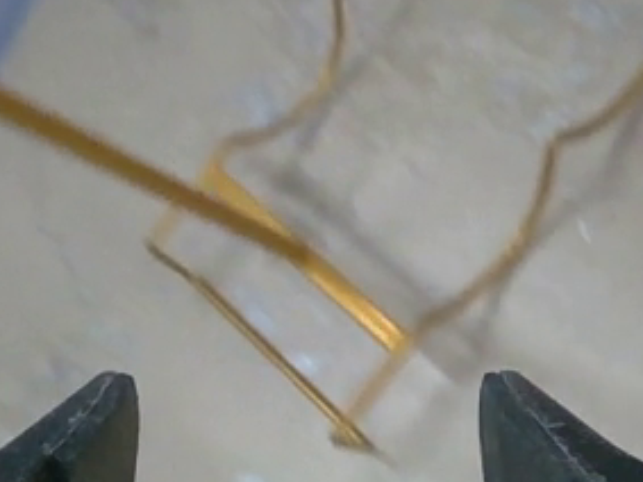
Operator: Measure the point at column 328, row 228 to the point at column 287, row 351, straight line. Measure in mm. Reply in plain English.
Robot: The distance of the point at column 328, row 228 from the point at column 287, row 351 is about 69 mm.
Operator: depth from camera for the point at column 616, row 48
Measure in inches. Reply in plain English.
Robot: Relative to the camera, the point at column 616, row 48 sits at a depth of 19.0 in.
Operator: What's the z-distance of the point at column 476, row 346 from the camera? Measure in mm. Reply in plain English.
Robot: Looking through the camera, the point at column 476, row 346 is about 475 mm away.
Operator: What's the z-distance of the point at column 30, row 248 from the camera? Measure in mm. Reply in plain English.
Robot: The camera sees the point at column 30, row 248 at a depth of 628 mm.
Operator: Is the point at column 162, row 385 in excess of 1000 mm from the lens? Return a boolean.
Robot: false
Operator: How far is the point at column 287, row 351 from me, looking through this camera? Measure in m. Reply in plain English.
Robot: In camera coordinates, the point at column 287, row 351 has a depth of 0.522 m.
